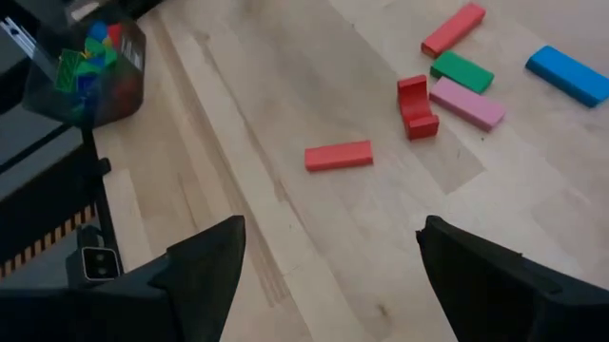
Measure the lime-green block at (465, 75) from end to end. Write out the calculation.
Physical size ≈ 6.1 cm
Endpoints: (436, 61), (487, 86)
Size in the image = sqrt((487 - 436)^2 + (86 - 61)^2) = 57 px
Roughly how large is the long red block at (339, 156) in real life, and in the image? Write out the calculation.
Physical size ≈ 7.6 cm
Endpoints: (304, 161), (371, 152)
Size in the image = sqrt((371 - 304)^2 + (161 - 152)^2) = 68 px
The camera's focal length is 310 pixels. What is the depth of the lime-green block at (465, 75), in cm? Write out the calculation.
Distance from the camera = focal length * physical size / size in the image = 310 * 6.1 / 57 = 33.2 cm
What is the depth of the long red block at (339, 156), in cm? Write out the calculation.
Distance from the camera = focal length * physical size / size in the image = 310 * 7.6 / 68 = 34.6 cm
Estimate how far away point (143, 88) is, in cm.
49.7
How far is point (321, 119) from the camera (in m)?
0.381
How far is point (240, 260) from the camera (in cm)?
9.9
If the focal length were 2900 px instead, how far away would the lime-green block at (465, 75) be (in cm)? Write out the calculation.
Distance from the camera = focal length * physical size / size in the image = 2900 * 6.1 / 57 = 310.4 cm
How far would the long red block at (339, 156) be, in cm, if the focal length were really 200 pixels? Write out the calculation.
Distance from the camera = focal length * physical size / size in the image = 200 * 7.6 / 68 = 22.4 cm
